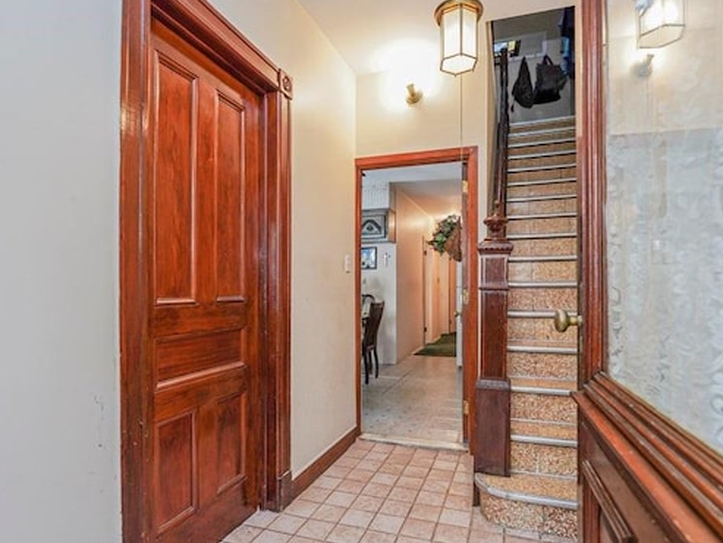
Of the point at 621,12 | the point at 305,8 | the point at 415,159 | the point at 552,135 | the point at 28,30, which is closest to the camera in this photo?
the point at 621,12

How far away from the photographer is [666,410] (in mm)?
635

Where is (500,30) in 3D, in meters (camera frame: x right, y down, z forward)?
(1.84, -3.19, 5.95)

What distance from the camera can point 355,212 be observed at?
10.8 feet

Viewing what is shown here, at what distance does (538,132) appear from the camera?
4700 mm

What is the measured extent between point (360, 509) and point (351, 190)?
6.81 ft

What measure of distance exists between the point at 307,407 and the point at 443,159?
1910mm

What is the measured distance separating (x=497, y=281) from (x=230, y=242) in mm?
1312

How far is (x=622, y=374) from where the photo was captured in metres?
0.84

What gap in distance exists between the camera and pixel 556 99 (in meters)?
5.42

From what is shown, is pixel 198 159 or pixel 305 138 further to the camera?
pixel 305 138

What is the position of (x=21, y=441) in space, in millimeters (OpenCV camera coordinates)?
(-807, 402, 1030)

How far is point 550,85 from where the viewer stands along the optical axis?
527 centimetres

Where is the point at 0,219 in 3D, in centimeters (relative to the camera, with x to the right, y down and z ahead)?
(-82, -12, 100)

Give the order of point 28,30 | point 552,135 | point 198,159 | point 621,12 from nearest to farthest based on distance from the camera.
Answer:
1. point 621,12
2. point 28,30
3. point 198,159
4. point 552,135

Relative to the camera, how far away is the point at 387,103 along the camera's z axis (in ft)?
10.7

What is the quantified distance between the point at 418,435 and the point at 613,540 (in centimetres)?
255

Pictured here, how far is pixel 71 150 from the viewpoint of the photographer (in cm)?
117

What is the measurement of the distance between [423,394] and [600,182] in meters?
3.80

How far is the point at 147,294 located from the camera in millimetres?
1441

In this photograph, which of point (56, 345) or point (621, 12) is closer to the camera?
point (621, 12)

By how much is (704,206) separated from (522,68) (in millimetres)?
5703

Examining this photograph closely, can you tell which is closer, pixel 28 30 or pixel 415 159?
pixel 28 30
